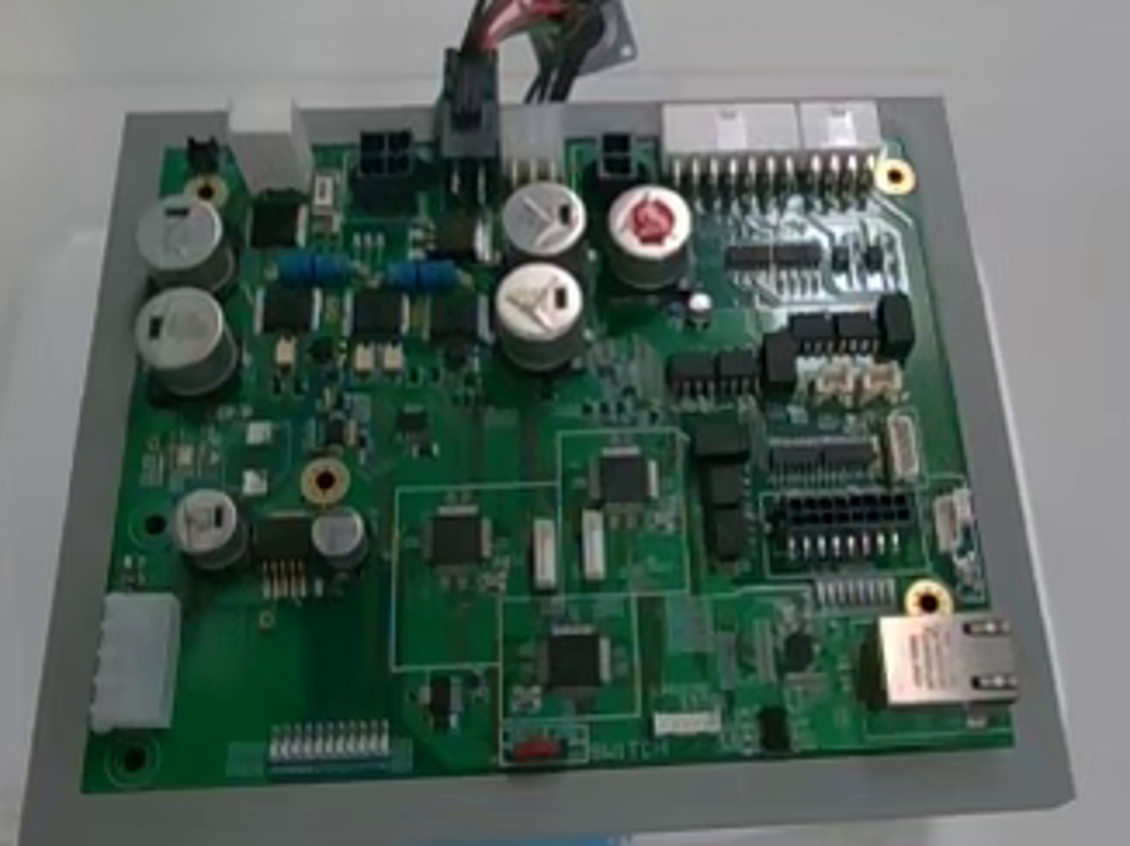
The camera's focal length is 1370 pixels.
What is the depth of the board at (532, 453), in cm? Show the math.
Physical size ≈ 17.1 cm
Edges: (123, 467), (961, 440)
Apparent size = √((961 - 123)² + (467 - 440)²) = 838 px
Distance from the camera = focal length · physical size / apparent size = 1370 · 17.1 / 838 = 28.0 cm
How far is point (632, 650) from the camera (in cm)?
26.2
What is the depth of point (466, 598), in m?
0.27
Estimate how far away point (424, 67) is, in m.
0.50
